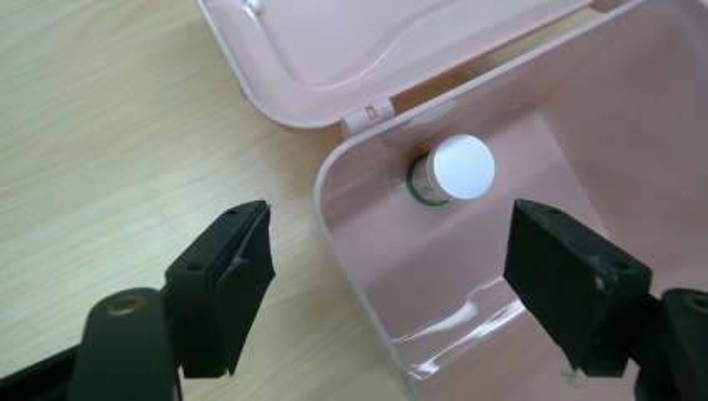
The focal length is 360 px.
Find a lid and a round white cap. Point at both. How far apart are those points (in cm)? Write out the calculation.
Lid: pixel (326, 55), depth ~ 17.3 cm
Round white cap: pixel (461, 162), depth ~ 21.7 cm
Offset across the image ~ 9.0 cm
Depth offset = 21.7 - 17.3 = 4.4 cm
Distance = sqrt(offset across the image**2 + depth offset**2) = sqrt(9.0**2 + 4.4**2) = 10.0 cm
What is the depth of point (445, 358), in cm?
25.9
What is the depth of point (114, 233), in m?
0.234
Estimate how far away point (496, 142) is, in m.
0.284
